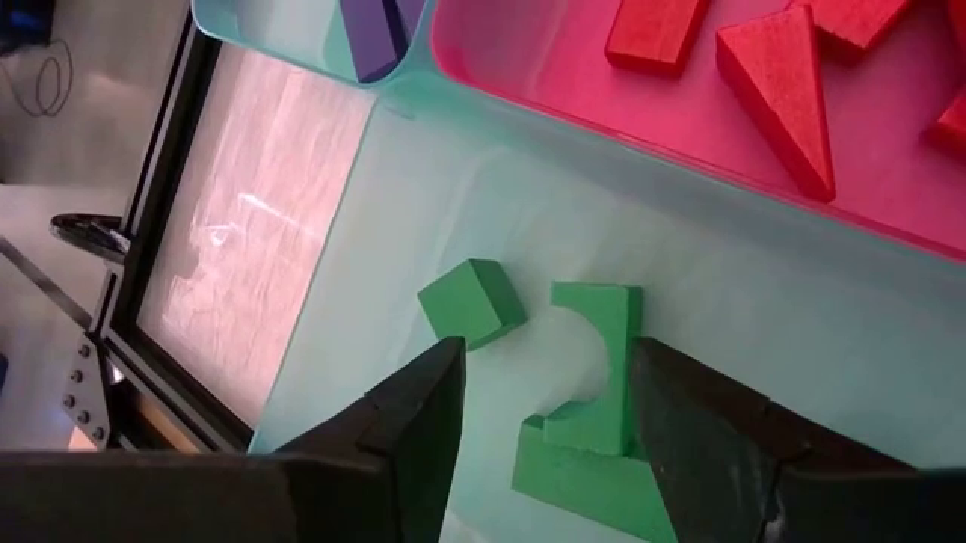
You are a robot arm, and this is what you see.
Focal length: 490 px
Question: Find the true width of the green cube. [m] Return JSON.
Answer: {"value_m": 0.039}

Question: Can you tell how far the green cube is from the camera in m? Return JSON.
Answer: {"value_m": 0.201}

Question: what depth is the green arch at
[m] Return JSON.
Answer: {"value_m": 0.179}

